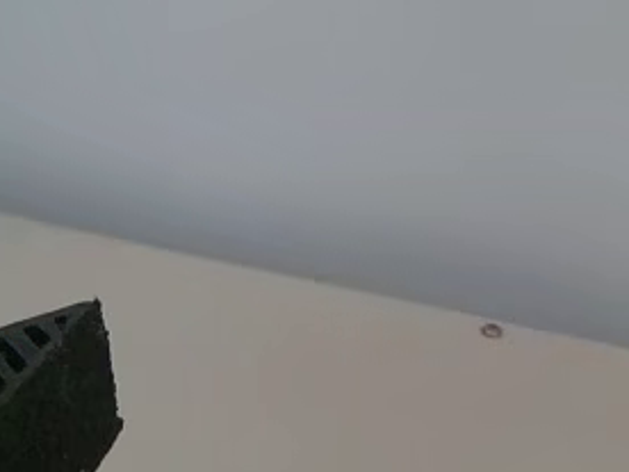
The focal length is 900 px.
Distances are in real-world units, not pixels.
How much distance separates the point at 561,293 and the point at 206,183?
0.869 ft

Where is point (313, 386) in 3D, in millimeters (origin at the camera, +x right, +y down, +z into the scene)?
(0, 82, 490)

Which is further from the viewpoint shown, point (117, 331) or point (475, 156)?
point (475, 156)

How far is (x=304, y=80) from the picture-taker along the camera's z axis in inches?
24.41

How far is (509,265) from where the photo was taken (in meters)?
0.61

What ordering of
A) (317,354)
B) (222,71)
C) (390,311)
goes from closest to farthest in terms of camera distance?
(317,354)
(390,311)
(222,71)

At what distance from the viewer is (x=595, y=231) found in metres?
0.58

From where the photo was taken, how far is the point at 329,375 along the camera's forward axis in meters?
0.50

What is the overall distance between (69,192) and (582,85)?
384mm

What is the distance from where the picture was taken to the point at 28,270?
59.6cm

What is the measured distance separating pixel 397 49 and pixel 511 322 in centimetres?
20.2

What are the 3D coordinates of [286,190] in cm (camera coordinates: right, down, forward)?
(-1.8, -3.1, 65.0)

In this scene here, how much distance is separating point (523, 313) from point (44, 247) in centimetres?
32.6

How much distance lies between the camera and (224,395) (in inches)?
18.83

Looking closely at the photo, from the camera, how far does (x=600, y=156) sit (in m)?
0.57

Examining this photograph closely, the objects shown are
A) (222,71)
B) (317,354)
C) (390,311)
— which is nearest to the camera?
(317,354)

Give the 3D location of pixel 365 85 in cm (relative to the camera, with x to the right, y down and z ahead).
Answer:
(3.6, -9.8, 60.7)

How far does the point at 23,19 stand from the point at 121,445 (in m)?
0.36

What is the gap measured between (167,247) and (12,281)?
5.37 inches

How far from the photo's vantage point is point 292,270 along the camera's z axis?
66.6 centimetres

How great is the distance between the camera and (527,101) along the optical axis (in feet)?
1.89

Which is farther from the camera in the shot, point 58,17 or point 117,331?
point 58,17

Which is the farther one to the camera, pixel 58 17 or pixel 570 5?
pixel 58 17
